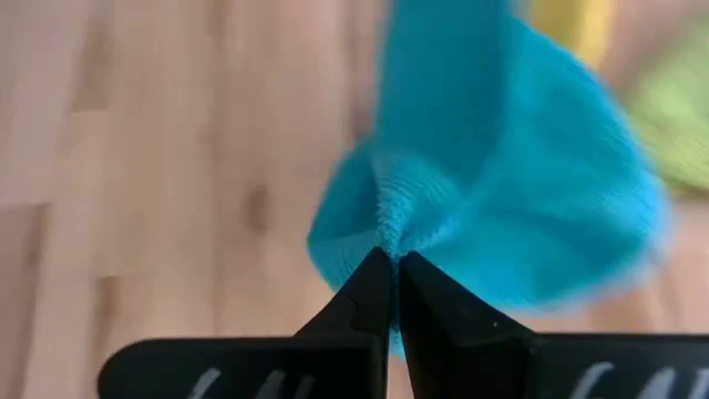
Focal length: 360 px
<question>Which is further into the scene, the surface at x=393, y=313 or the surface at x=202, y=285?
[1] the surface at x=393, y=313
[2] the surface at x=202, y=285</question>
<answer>[2]</answer>
